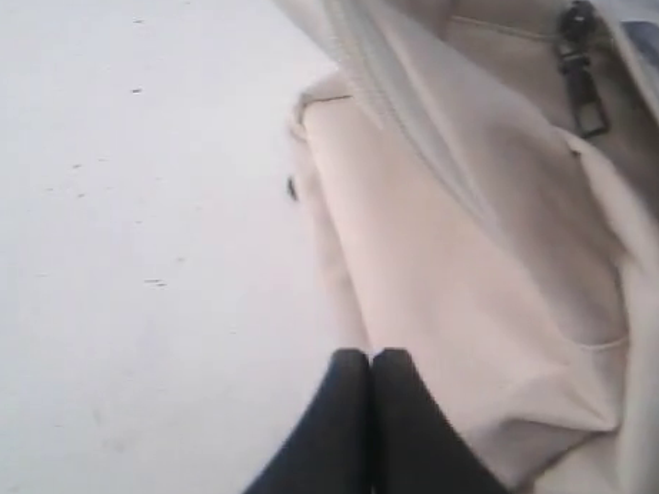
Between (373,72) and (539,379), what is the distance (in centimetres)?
10.3

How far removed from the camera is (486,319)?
0.239 meters

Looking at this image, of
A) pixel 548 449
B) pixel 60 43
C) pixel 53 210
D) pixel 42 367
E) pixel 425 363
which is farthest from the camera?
pixel 60 43

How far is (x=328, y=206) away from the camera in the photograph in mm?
317

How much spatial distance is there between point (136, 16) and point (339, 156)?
25.8cm

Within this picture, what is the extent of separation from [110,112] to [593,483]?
33.1cm

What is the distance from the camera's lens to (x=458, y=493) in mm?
75

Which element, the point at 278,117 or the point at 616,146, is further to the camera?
the point at 278,117

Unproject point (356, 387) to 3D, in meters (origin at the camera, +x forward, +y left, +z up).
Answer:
(0.101, -0.004, -0.020)

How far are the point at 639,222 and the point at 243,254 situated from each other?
19.3 cm

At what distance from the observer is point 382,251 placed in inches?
11.05

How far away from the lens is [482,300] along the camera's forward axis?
0.807 ft

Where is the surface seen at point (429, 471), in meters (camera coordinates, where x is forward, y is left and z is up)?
(0.080, -0.011, -0.025)

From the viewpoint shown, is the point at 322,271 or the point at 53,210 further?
the point at 53,210

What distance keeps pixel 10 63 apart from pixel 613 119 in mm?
396

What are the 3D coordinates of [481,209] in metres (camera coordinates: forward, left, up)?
(0.169, -0.037, 0.009)

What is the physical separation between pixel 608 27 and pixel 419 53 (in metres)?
0.066

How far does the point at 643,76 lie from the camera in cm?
17.1

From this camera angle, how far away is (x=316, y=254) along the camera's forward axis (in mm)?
312

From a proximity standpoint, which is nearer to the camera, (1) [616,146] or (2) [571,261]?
(2) [571,261]

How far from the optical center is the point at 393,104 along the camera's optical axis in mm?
165

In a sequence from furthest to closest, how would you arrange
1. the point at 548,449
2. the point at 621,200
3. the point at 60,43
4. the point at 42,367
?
the point at 60,43
the point at 42,367
the point at 548,449
the point at 621,200

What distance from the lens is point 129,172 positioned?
1.227 feet
